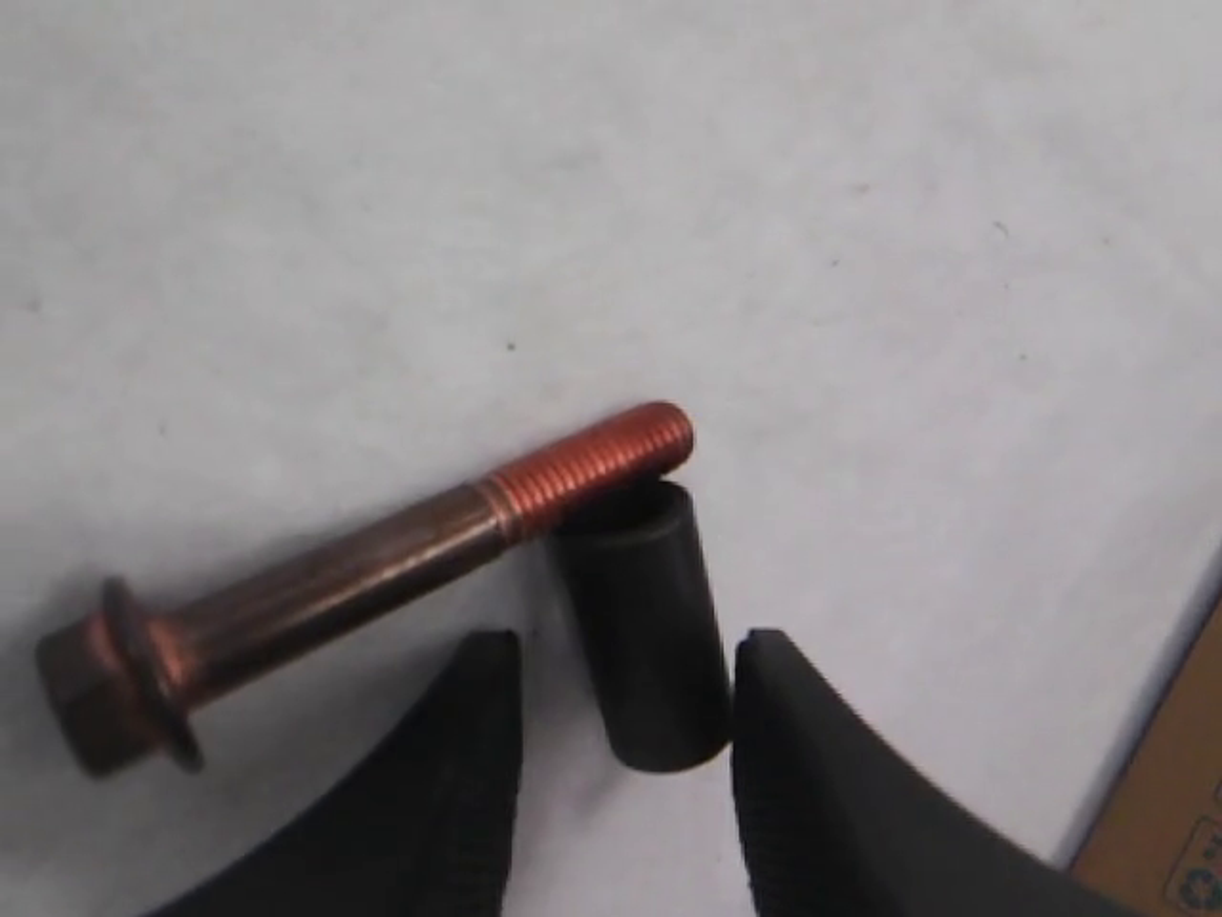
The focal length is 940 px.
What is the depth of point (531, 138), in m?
0.112
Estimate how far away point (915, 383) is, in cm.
15.3
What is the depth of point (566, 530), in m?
0.115
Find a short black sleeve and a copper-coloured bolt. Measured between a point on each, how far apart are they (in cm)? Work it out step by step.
Short black sleeve: at (646, 621), depth ≈ 11.5 cm
Copper-coloured bolt: at (346, 583), depth ≈ 10.1 cm
Gap in the image plane ≈ 3.3 cm
Depth gap = 11.5 − 10.1 = 1.4 cm
Straight-line distance = √(gap in the image plane² + depth gap²) = √(3.3² + 1.4²) = 3.6 cm
